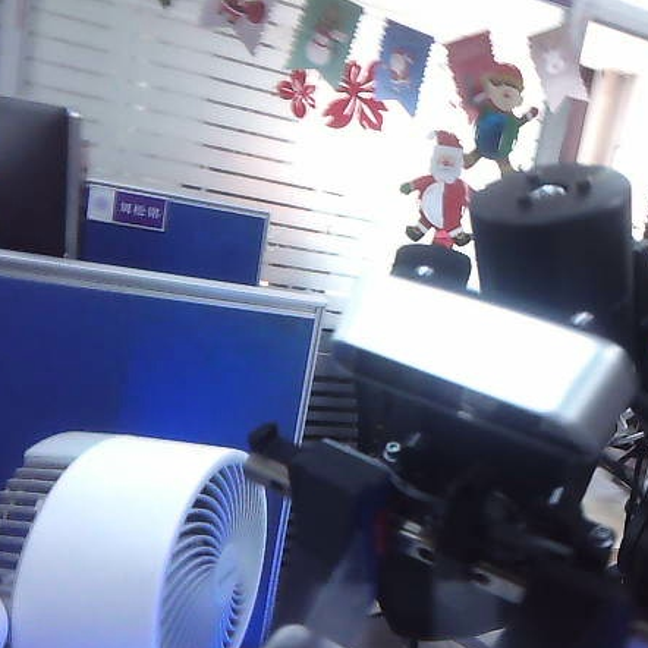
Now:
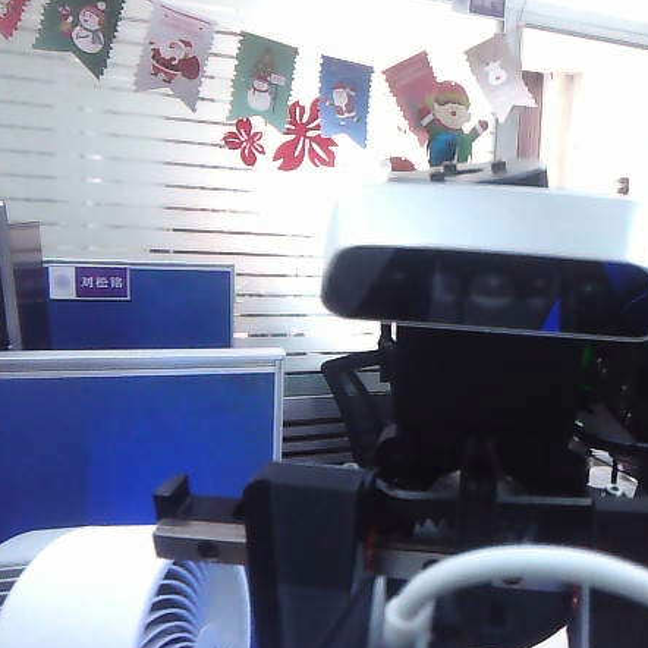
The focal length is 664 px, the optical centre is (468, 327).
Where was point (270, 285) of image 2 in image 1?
[301, 238]
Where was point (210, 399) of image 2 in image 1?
[240, 337]
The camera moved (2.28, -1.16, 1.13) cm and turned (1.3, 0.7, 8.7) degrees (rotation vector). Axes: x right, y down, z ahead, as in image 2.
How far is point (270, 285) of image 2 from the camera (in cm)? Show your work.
Same point in image 1: (301, 238)
Lens distortion: small
Without the rotation = (301, 238) rotated by (-1.3, -0.7, -8.7) degrees = (282, 280)
Shift in x = 282 - 270 = 12 px
Pixels from centre = 282 - 468 = -186 px
Depth = (focal length * move right - pixels from centre * move ahead) / shift = (664 * 2.28 - (-186) * 1.13) / 12 = (1513.92 - (-210.18)) / 12 = 1724.1 / 12 = 143.7 cm
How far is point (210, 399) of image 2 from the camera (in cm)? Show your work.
Same point in image 1: (240, 337)
Lens distortion: small
Without the rotation = (240, 337) rotated by (-1.3, -0.7, -8.7) degrees = (236, 387)
Shift in x = 236 - 210 = 26 px
Pixels from centre = 236 - 468 = -232 px
Depth = (focal length * move right - pixels from centre * move ahead) / shift = (664 * 2.28 - (-232) * 1.13) / 26 = (1513.92 - (-262.16)) / 26 = 1776.08 / 26 = 68.3 cm
